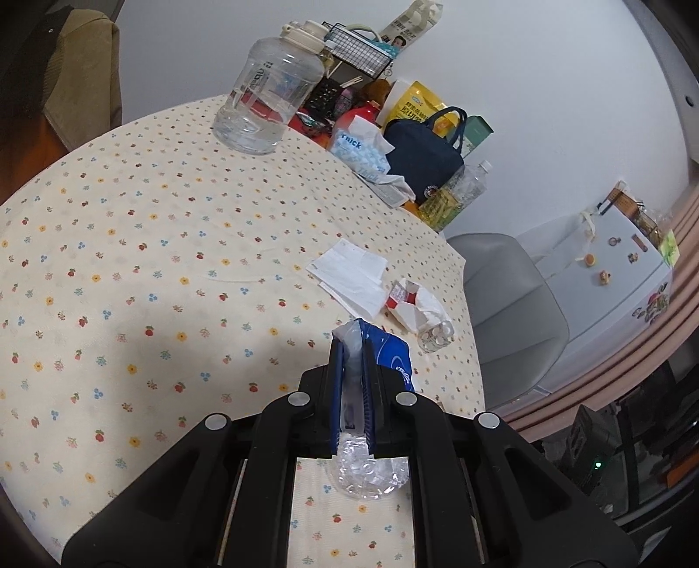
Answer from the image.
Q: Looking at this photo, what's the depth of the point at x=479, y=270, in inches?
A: 27.8 inches
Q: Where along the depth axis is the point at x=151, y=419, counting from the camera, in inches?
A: 4.7 inches
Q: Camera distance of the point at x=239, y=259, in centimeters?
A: 24.4 centimeters
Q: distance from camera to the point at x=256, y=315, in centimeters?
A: 22.2 centimeters
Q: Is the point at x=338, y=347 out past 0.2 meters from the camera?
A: nope
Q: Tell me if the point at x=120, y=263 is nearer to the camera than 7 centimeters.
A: nope
